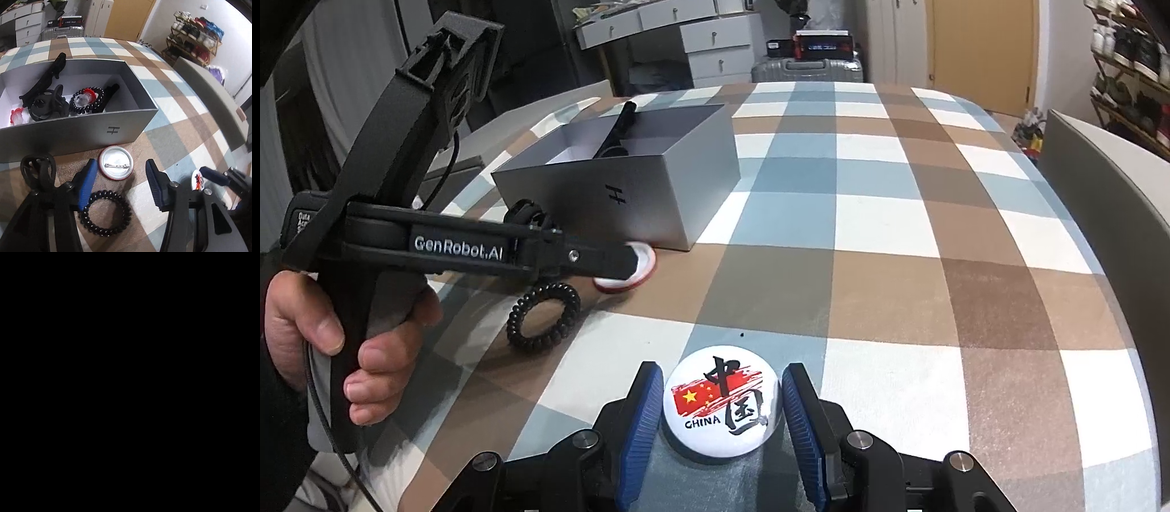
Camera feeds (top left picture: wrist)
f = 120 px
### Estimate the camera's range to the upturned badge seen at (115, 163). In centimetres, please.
It's roughly 13.1 centimetres from the lens.

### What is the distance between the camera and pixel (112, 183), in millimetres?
The camera is 119 millimetres from pixel (112, 183).

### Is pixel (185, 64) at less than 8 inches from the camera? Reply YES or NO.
NO.

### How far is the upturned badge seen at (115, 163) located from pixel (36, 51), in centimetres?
Around 38.0 centimetres, point to point.

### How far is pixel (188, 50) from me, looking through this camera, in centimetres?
108.4 centimetres from the camera.

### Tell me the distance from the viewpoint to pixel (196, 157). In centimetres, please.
Maybe 18.0 centimetres.

